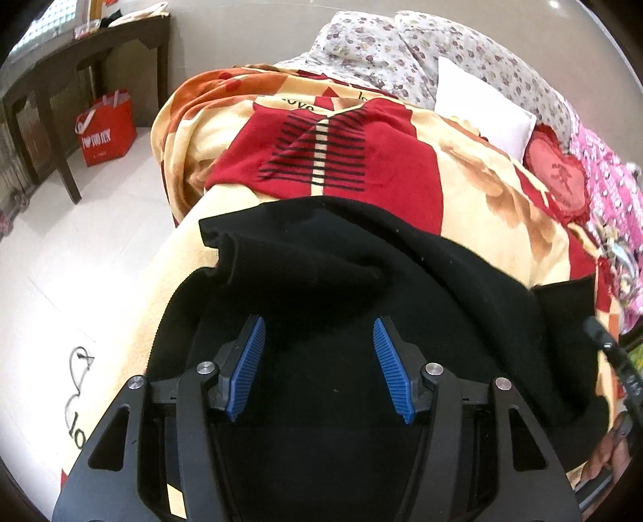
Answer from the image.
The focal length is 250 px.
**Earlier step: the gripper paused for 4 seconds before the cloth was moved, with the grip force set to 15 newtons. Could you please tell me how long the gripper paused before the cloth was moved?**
4 seconds

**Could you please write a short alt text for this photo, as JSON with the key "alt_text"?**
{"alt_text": "A two-jawed gripper above a black cloth spread on a bed with a patterned red, orange and cream cover, with pillows at the far end."}

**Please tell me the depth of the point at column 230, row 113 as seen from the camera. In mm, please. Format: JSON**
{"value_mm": 303}

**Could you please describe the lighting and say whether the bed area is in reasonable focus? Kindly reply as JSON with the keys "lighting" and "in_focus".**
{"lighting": "bright", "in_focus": true}

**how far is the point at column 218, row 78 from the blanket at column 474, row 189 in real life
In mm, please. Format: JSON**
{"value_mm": 463}

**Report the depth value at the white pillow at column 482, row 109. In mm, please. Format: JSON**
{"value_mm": 518}

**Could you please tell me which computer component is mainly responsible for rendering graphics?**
The GPU (graphics processing unit)

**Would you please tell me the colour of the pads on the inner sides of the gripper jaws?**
Blue

